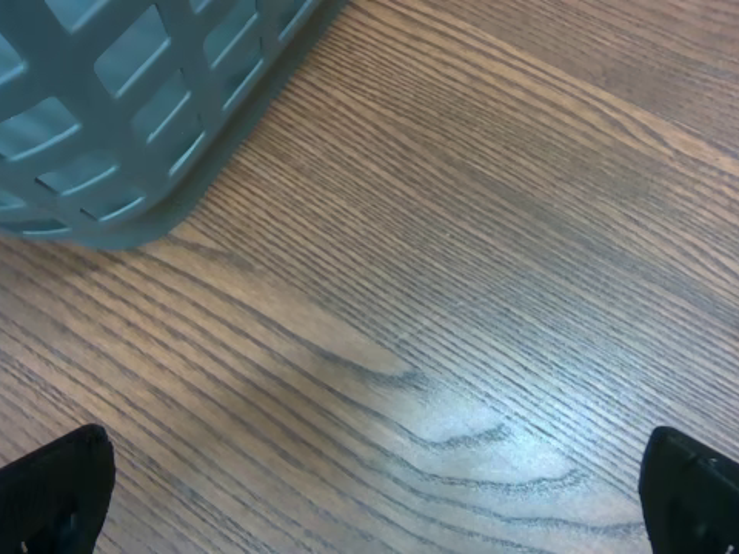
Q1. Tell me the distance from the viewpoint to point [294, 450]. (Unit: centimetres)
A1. Estimated at 18.4 cm.

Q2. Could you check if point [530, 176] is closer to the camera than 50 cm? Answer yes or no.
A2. yes

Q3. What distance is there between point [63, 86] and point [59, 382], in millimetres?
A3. Estimated: 128 mm.

